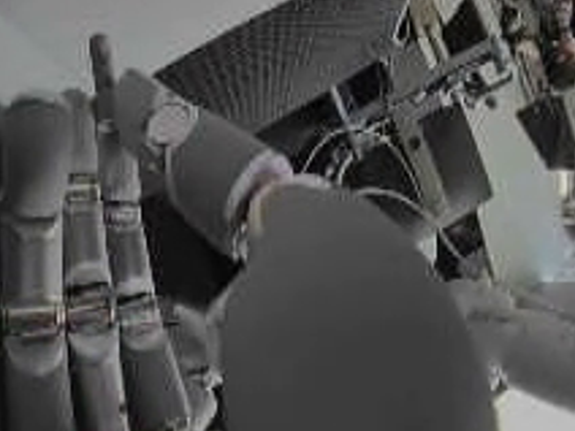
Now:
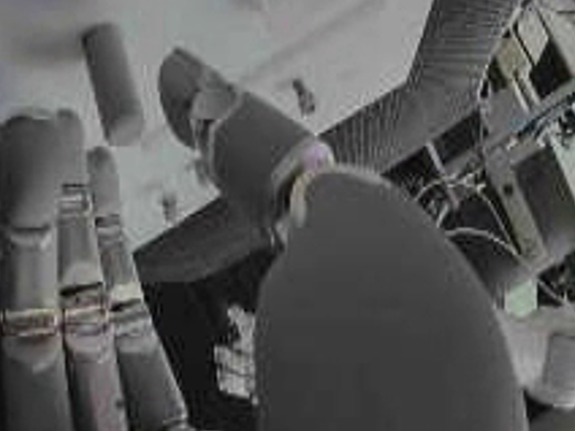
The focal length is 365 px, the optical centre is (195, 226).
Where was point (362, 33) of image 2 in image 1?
out of view
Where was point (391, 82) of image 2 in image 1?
out of view
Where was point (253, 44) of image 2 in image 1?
out of view
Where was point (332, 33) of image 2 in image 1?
out of view
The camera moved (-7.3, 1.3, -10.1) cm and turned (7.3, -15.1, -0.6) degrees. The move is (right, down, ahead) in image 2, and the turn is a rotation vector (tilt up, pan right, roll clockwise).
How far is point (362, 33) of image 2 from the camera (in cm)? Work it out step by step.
Same point in image 1: out of view, so can't triangulate
Depth ≈ 23.1 cm
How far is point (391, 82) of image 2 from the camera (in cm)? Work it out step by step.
Same point in image 1: out of view, so can't triangulate
Depth ≈ 32.4 cm
